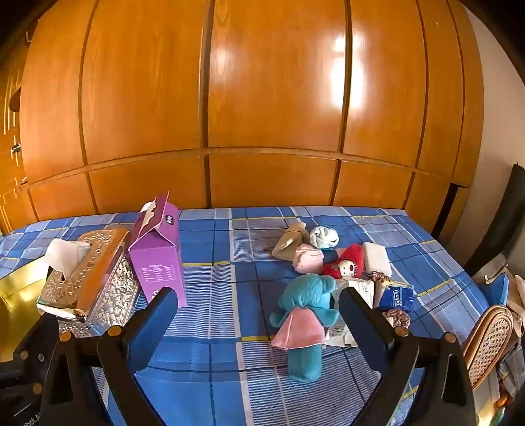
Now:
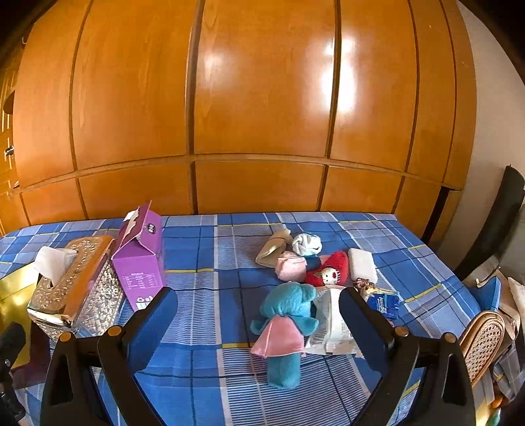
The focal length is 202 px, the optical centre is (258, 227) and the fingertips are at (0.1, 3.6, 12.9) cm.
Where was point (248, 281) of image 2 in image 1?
[265, 274]
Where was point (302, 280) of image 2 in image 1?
[320, 272]
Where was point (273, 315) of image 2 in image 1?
[292, 307]
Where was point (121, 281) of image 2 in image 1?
[138, 274]
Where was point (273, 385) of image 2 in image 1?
[294, 378]
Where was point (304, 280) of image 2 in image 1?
[322, 272]
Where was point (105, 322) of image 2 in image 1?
[120, 316]
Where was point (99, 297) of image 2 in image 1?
[114, 290]
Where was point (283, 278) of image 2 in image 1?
[301, 270]
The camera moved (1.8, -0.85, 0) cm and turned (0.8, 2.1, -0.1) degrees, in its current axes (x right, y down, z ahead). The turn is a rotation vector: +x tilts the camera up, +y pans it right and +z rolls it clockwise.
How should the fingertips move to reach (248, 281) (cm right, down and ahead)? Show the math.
Match in image 1: (265, 274)
Lens distortion: small
Without the rotation = (265, 274) rotated by (-0.8, -2.1, 0.1) degrees = (258, 277)
Parallax in x = 258 - 248 = 10 px
Pixels from centre = 258 - 258 = 0 px
Depth = (focal length · move right - pixels from centre · move ahead) / parallax = (202 · 1.8 - 0 · 0) / 10 = (363.6 - 0) / 10 = 363.6 / 10 = 36.4 cm
Right of the camera ≈ -1.8 cm
Down from the camera ≈ 10.1 cm
Offset = (right, down, depth) - fingertips = (-1.8, 10.1, 36.4) - (0.1, 3.6, 12.9) = (-1.9, 6.5, 23.5) cm
Between the fingers? no
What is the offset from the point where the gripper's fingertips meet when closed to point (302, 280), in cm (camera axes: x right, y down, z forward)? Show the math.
Match in image 1: (320, 272)
Lens distortion: small
Without the rotation = (320, 272) rotated by (-0.8, -2.1, 0.1) degrees = (312, 275)
Parallax in x = 312 - 302 = 10 px
Pixels from centre = 312 - 258 = 54 px
Depth = (focal length · move right - pixels from centre · move ahead) / parallax = (202 · 1.8 - 54 · 0) / 10 = (363.6 - 0) / 10 = 363.6 / 10 = 36.4 cm
Right of the camera ≈ 8.3 cm
Down from the camera ≈ 10.0 cm
Offset = (right, down, depth) - fingertips = (8.3, 10.0, 36.4) - (0.1, 3.6, 12.9) = (8.2, 6.4, 23.5) cm
Between the fingers? no
